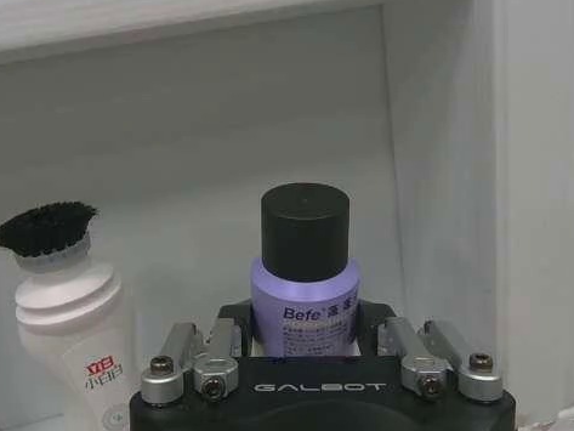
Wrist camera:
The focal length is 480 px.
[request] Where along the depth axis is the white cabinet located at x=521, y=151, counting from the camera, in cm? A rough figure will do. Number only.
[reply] 18
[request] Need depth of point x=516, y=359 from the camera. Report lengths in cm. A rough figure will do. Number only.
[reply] 21
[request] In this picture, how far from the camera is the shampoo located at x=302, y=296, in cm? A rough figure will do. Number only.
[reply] 17
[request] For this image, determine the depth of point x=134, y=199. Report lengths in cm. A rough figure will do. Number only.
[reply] 26
